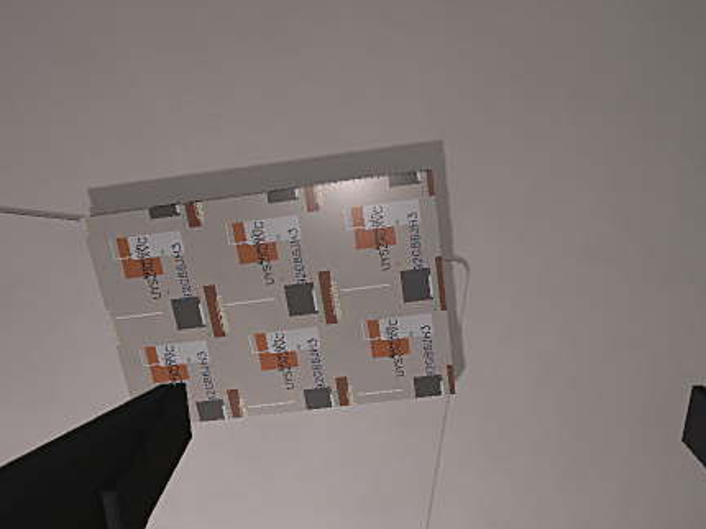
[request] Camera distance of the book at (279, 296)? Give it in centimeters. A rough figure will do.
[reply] Approx. 36 centimeters
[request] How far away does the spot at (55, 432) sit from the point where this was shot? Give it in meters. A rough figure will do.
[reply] Approx. 0.40 meters
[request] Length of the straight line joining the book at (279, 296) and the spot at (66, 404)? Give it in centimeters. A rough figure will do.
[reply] Approx. 18 centimeters
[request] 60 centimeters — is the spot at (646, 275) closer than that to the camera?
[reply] Yes
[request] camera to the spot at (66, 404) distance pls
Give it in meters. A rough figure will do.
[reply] Approx. 0.40 meters
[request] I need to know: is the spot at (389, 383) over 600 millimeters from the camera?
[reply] No
